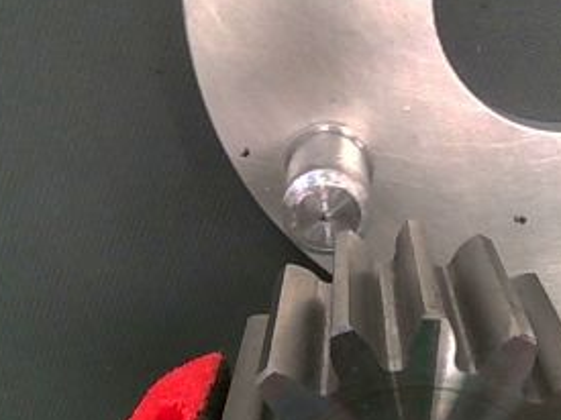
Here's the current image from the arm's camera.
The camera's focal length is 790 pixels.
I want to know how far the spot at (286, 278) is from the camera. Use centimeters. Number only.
9
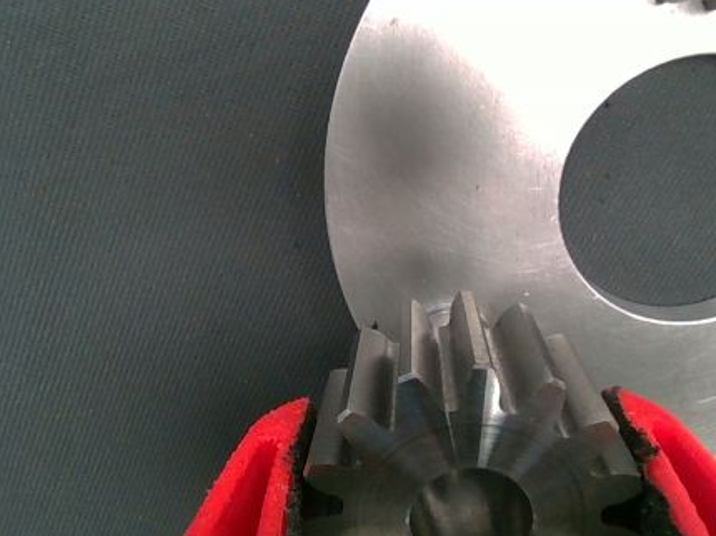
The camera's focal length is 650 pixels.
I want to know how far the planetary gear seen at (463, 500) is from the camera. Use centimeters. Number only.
8
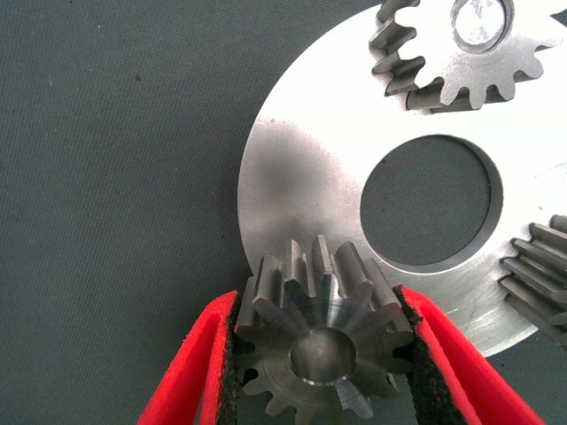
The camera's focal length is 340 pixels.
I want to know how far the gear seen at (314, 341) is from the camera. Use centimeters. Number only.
8
